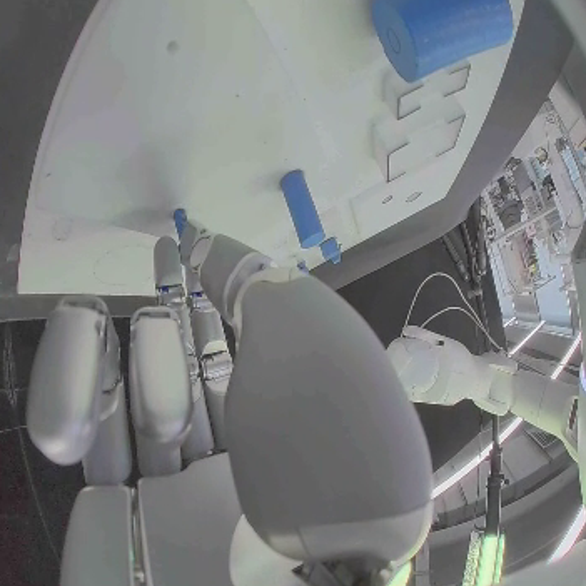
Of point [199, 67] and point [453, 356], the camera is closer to point [199, 67].
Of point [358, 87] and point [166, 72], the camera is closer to point [166, 72].
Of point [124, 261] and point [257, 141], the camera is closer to point [257, 141].
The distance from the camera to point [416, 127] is five inches.
